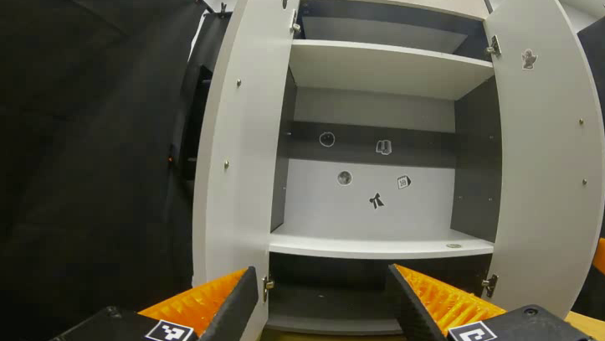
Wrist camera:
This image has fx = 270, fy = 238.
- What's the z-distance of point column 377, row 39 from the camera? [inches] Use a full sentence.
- The depth of point column 377, row 39 is 26.2in.
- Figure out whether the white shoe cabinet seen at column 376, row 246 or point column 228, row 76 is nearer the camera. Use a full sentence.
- Comparing how far point column 228, row 76 and the white shoe cabinet seen at column 376, row 246 are from the camera, the nearer is point column 228, row 76.
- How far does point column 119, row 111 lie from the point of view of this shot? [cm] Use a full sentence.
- The camera sees point column 119, row 111 at a depth of 69.1cm.
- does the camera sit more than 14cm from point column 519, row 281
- yes
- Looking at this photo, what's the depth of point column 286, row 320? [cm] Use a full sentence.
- From the viewpoint of this photo, point column 286, row 320 is 44.9cm away.
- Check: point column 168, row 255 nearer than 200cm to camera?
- yes
